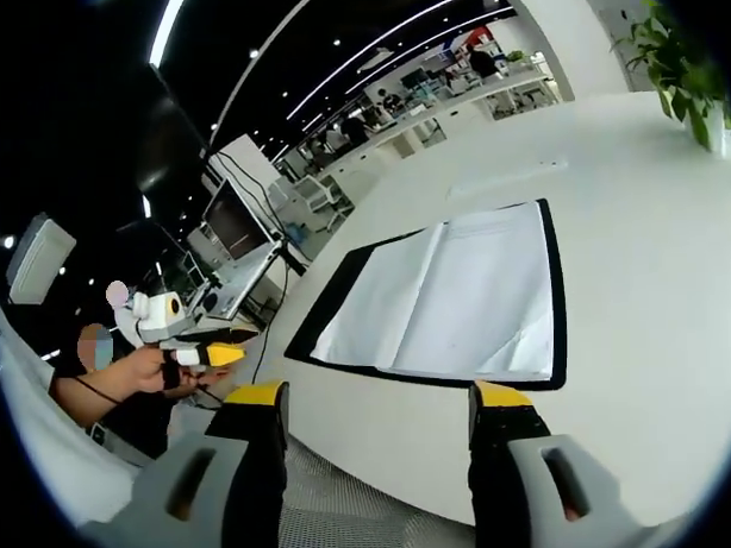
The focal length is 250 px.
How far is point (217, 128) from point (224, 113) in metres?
0.375

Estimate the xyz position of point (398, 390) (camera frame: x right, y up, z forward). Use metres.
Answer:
(0.038, -0.138, 0.274)

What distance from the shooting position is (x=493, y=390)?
0.266 ft

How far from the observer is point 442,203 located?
0.556m

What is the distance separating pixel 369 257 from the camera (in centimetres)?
57.6

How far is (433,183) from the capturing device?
67.8 centimetres

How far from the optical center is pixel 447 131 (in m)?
2.071

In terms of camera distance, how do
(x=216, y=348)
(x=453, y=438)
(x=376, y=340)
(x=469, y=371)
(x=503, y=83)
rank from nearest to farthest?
(x=453, y=438), (x=469, y=371), (x=216, y=348), (x=376, y=340), (x=503, y=83)

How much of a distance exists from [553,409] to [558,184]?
386 mm

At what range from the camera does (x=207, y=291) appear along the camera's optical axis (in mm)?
1329

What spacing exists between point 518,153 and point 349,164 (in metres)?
2.512

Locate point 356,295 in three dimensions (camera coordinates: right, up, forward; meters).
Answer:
(-0.017, -0.041, 0.484)

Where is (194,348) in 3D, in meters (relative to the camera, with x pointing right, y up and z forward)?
(-0.224, -0.096, 0.263)

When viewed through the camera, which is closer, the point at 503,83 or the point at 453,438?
the point at 453,438

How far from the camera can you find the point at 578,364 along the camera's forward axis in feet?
0.518

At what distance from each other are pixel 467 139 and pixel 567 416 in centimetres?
98.0

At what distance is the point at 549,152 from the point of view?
42.2 centimetres

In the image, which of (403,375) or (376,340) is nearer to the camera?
(403,375)

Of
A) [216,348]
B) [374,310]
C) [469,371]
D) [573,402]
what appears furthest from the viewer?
[374,310]

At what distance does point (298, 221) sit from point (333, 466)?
391.3 cm

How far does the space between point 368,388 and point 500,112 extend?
15.602 ft

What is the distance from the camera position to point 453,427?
20.0 cm

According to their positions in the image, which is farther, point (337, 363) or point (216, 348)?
point (337, 363)
